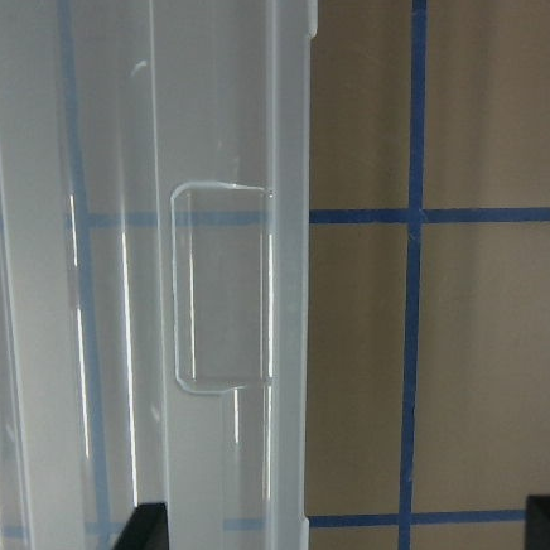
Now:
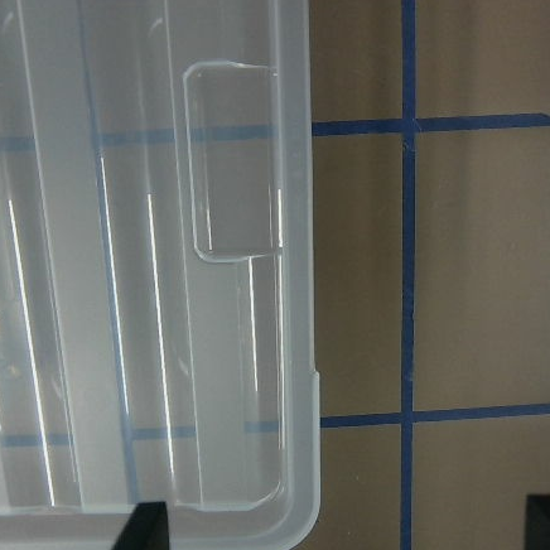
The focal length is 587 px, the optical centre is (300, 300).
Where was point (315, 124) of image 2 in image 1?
[316, 212]
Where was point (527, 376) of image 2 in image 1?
[534, 479]
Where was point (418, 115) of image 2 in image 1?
[425, 206]
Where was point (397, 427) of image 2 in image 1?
[394, 528]
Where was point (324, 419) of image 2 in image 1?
[313, 519]
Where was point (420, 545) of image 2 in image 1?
out of view
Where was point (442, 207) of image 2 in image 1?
[447, 300]
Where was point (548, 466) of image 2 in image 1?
out of view
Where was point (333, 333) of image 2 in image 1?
[329, 427]
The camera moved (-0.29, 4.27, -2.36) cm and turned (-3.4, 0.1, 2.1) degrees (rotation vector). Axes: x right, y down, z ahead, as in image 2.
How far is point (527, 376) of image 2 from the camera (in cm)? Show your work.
In image 1: (534, 479)
Lens distortion: small
Without the rotation = (534, 479) rotated by (3.4, -0.1, -2.1) degrees = (535, 433)
Shift in y = 433 - 376 = 57 px
Pixels from centre = 433 - 300 = 133 px
Depth = (focal length × move down - pixels from centre × move ahead) / shift = (587 × 4.27 - 133 × (-2.36)) / 57 = (2506.49 - (-313.88)) / 57 = 2820.37 / 57 = 49.5 cm
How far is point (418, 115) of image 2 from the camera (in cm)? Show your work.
In image 1: (425, 206)
Lens distortion: small
Without the rotation = (425, 206) rotated by (3.4, -0.1, -2.1) degrees = (421, 165)
Shift in y = 165 - 115 = 50 px
Pixels from centre = 165 - 300 = -135 px
Depth = (focal length × move down - pixels from centre × move ahead) / shift = (587 × 4.27 - (-135) × (-2.36)) / 50 = (2506.49 - 318.6) / 50 = 2187.89 / 50 = 43.8 cm
